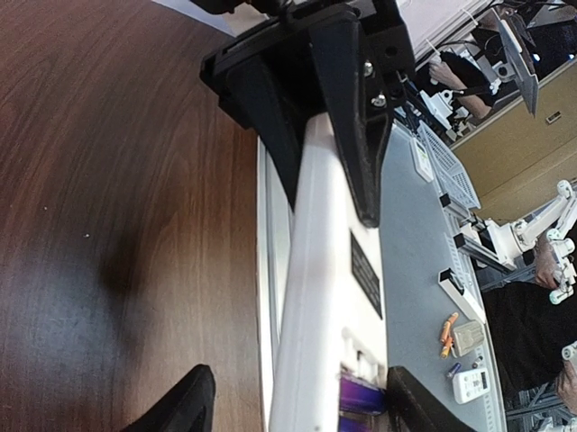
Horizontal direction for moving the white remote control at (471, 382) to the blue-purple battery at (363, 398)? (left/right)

Left

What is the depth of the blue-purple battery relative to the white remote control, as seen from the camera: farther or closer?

Closer

